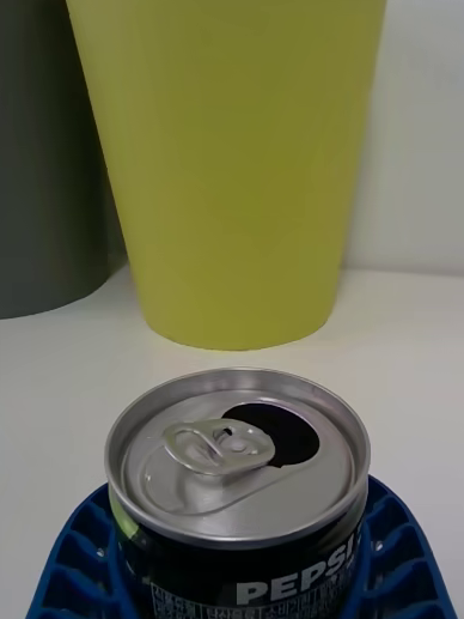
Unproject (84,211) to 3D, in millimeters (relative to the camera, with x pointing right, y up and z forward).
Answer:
(-123, 82, 394)

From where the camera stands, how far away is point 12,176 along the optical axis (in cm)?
34.0

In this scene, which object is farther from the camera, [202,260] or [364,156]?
[364,156]

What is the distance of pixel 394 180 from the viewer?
41.4 cm

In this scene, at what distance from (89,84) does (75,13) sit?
0.114 feet

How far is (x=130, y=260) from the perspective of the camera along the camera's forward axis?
1.101 ft

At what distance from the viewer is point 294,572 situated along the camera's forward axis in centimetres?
8.3

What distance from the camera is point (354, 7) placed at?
0.244 m

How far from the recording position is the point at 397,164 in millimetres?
408

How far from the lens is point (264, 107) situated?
24.7cm

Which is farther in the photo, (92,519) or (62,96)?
(62,96)

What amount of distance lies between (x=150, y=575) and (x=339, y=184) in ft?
0.867

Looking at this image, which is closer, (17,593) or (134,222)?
(17,593)

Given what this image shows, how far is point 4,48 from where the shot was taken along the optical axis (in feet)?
0.988

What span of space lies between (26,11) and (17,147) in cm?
8.4

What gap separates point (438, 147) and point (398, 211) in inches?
2.38

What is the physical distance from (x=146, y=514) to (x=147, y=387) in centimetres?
20.7

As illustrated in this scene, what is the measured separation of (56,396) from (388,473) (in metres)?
0.192

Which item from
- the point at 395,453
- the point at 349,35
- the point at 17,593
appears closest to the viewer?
the point at 17,593

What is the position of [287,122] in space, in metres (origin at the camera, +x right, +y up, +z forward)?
(0.030, 0.100, 0.255)

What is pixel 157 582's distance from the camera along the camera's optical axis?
0.287 feet

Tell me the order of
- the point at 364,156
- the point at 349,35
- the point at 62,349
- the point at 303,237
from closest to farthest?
1. the point at 349,35
2. the point at 303,237
3. the point at 62,349
4. the point at 364,156

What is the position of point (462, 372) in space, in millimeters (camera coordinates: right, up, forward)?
(144, -40, 291)
